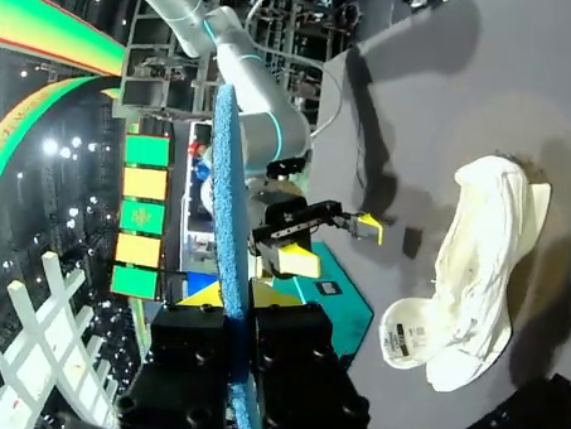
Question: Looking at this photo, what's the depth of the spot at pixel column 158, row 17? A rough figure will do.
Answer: 1.7 m

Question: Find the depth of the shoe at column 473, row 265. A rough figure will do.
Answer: 0.3 m

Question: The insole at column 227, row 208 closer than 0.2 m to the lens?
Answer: yep

